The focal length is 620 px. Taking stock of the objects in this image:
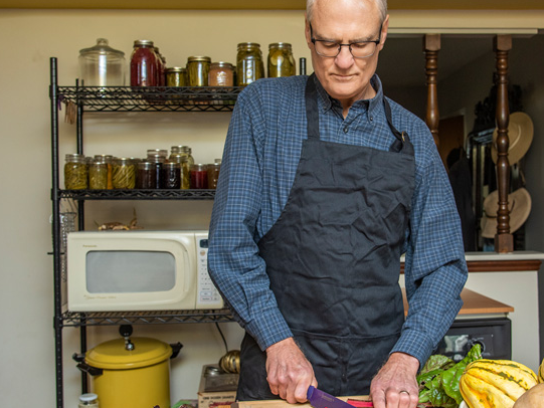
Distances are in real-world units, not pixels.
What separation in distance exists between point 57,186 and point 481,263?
2.06 m

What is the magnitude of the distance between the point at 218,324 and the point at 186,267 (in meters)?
0.56

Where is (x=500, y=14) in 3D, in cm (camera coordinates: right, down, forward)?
(114, -95, 303)

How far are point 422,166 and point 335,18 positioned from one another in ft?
1.31

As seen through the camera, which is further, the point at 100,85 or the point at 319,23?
the point at 100,85

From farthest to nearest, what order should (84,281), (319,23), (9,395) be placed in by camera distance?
(9,395), (84,281), (319,23)

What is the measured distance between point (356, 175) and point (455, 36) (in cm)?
211

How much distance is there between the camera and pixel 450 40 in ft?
17.1

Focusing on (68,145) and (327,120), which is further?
(68,145)

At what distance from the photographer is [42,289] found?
3.09 m

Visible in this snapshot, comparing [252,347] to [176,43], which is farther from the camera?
[176,43]

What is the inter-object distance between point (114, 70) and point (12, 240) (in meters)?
1.00

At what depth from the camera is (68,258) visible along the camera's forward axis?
8.53 feet

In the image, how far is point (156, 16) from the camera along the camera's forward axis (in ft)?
9.98

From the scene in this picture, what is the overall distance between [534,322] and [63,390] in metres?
2.35

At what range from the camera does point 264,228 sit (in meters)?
1.35

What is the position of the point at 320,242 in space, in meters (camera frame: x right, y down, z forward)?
(0.10, 0.08, 1.30)

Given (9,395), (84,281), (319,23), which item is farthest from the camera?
(9,395)

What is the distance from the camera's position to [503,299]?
3.18 m

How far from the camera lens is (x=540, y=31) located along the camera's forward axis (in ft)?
10.1

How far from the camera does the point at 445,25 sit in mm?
3031

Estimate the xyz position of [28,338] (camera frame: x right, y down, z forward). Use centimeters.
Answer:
(-116, 64, 310)

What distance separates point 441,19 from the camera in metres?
3.03
